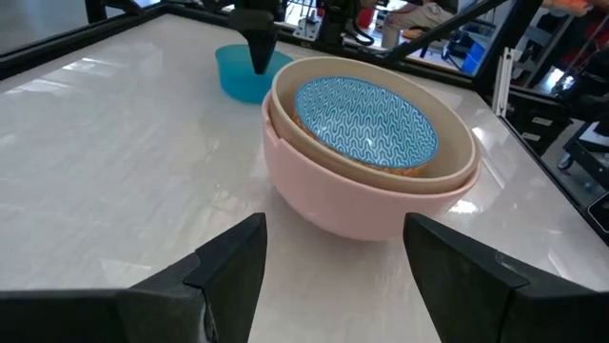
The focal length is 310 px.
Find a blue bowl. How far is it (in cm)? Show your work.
Location: (358, 117)
Edges: (296, 97), (437, 147)
Apparent size = √((437 − 296)² + (147 − 97)²) = 150 px
True size ≈ 12.1 cm
Distance = focal length × true size / apparent size = 310 × 12.1 / 150 = 25.0 cm
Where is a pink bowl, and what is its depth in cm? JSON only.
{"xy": [358, 211], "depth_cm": 20.7}
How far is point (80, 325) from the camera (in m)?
0.036
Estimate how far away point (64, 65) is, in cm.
40.7
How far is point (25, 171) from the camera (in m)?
0.253
